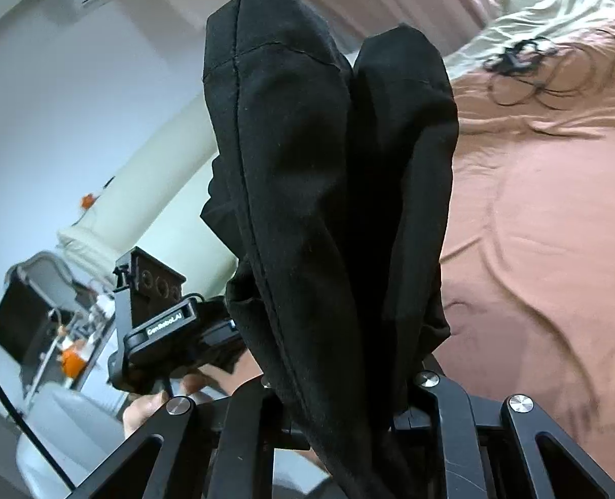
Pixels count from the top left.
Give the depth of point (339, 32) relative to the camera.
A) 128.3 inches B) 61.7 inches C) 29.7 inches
B

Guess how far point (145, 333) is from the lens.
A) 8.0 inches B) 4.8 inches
A

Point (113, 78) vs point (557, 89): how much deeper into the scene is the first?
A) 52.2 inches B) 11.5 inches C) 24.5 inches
C

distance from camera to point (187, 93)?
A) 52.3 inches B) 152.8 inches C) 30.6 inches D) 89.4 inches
A

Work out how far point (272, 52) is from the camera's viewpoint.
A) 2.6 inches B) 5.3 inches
A

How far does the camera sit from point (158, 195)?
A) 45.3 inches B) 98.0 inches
A

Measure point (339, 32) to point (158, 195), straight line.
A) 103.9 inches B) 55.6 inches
B

